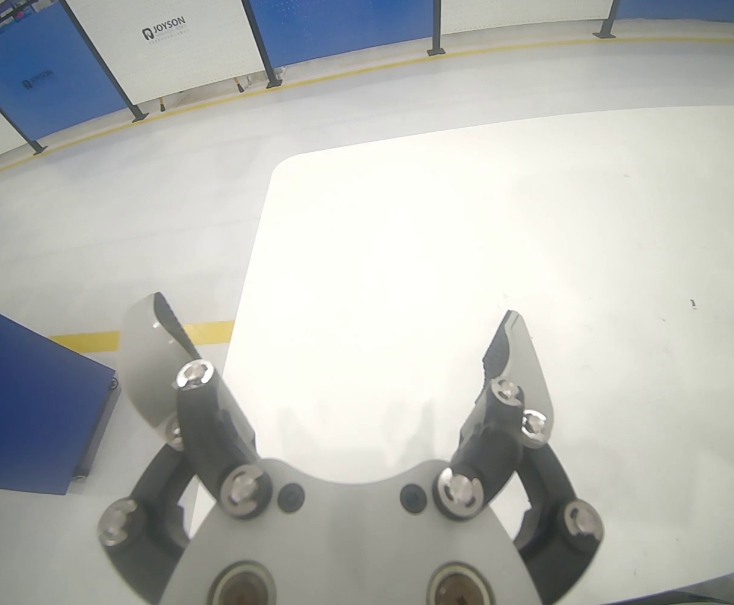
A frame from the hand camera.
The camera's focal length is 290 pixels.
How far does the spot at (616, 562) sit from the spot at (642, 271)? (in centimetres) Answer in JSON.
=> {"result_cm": 27.0}
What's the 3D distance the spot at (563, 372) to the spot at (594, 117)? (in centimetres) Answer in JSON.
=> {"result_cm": 48.5}
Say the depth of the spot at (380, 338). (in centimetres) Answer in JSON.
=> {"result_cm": 29.8}
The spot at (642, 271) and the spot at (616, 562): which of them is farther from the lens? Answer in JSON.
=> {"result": "spot at (642, 271)"}
